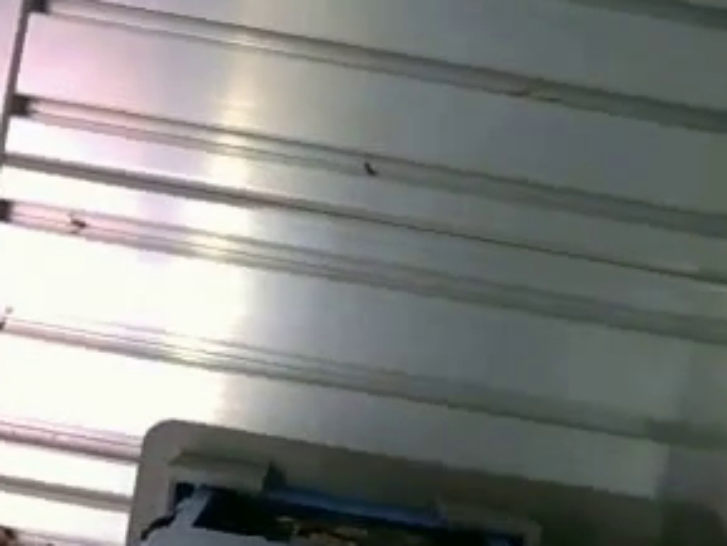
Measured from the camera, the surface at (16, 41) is 37.5cm away.
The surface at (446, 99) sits 38.0cm from the camera.
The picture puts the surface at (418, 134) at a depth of 37.9cm.
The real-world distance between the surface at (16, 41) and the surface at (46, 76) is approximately 1.7cm.
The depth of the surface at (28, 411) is 36.9cm.
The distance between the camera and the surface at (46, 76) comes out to 37.5cm.
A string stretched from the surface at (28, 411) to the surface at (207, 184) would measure 10.7cm.
